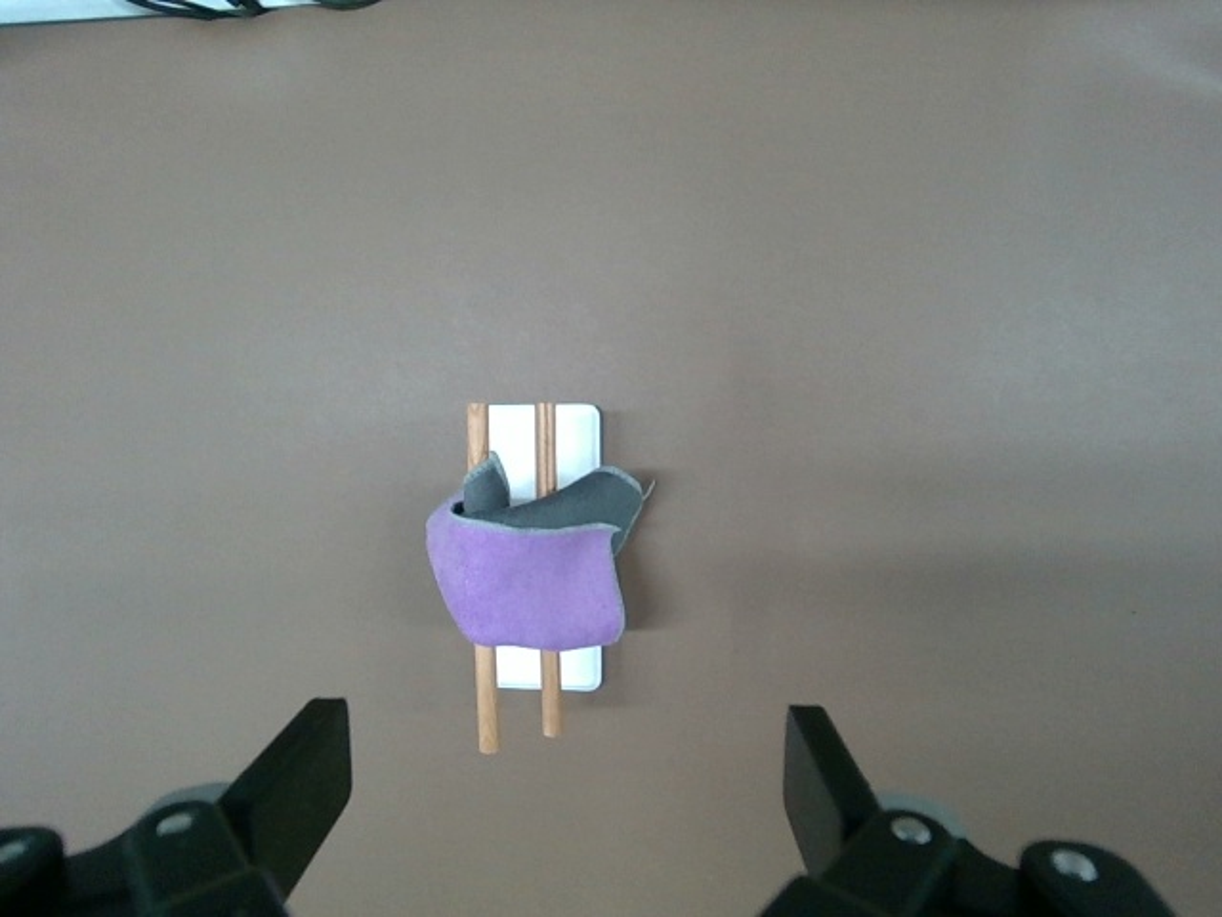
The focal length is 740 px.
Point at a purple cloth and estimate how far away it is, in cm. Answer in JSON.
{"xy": [520, 587], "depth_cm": 50.0}
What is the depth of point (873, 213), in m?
0.582
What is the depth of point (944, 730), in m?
0.600
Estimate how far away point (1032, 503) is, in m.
0.582
